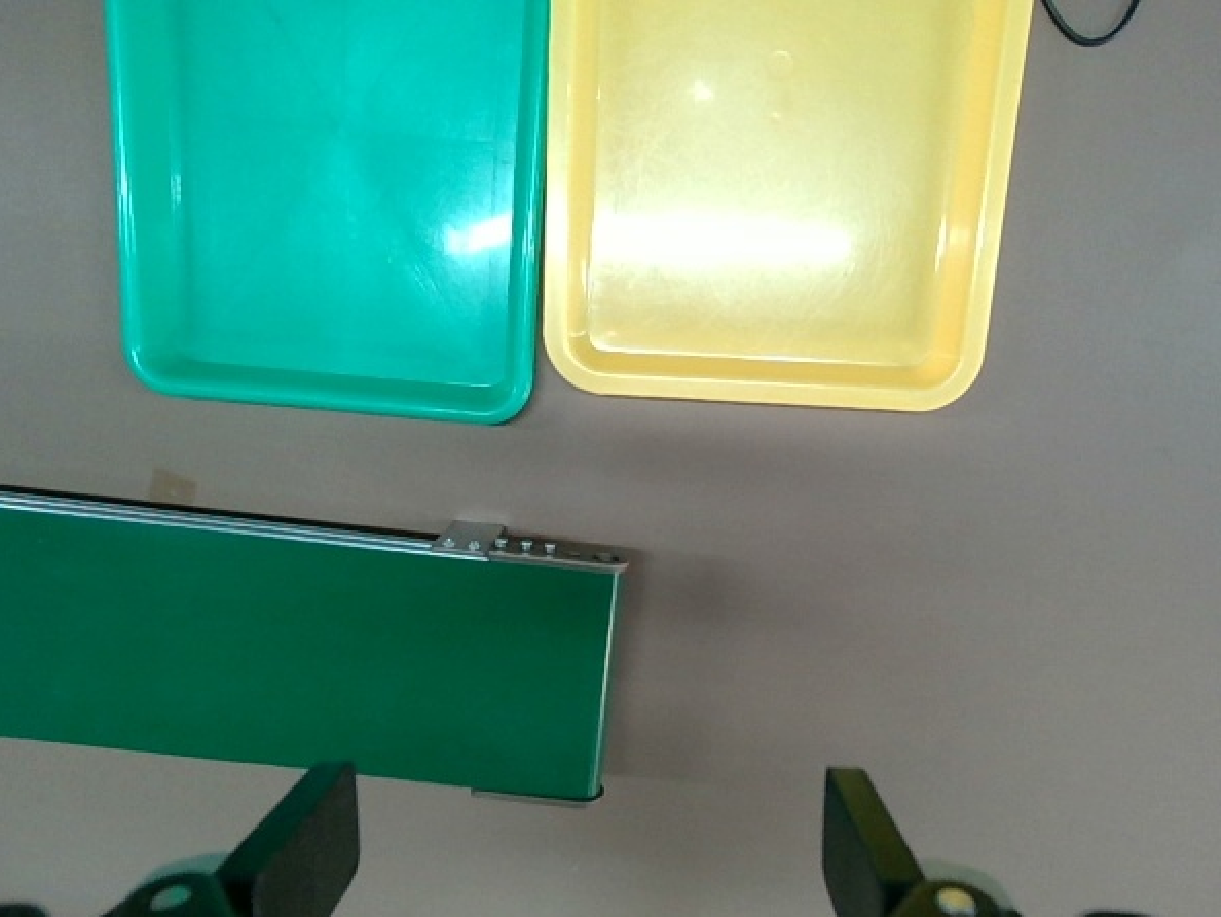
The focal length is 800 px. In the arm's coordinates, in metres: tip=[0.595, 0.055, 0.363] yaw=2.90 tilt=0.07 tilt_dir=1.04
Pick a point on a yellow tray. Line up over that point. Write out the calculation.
Yellow tray: pixel (780, 173)
Spot straight below the gripper: (639, 486)
Offset right in the picture ≈ 0.089 m
Offset up in the picture ≈ 0.192 m
Picture right, in the arm's axes = (cos(yaw), sin(yaw)) = (cos(2.90), sin(2.90)) = (-0.971, 0.239)
Picture up, in the arm's axes = (-sin(yaw), cos(yaw)) = (-0.239, -0.971)
Move = offset right · picture right + offset up · picture up = 0.089 · (-0.971, 0.239) + 0.192 · (-0.239, -0.971) = (-0.132, -0.165) m
Goal = tip + move = (0.595, 0.055) + (-0.132, -0.165) = (0.463, -0.110) m
Length of the move = √((-0.132)² + (-0.165)²) = 0.211 m
Lined up before the move (within 0.02 m)? 0.211 ≥ 0.02, so no
